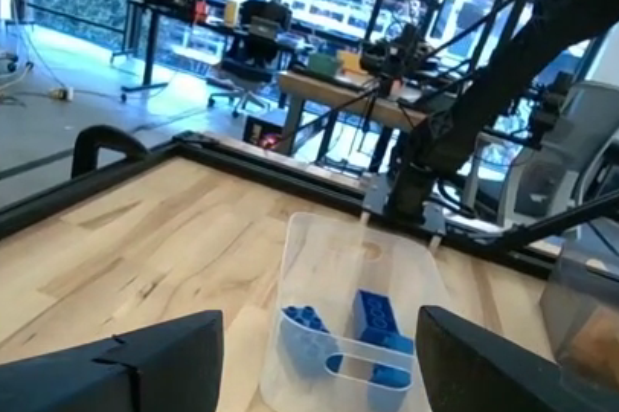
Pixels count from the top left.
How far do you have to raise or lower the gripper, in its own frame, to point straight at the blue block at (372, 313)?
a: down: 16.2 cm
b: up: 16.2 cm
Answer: a
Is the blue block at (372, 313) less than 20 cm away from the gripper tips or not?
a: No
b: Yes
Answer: a
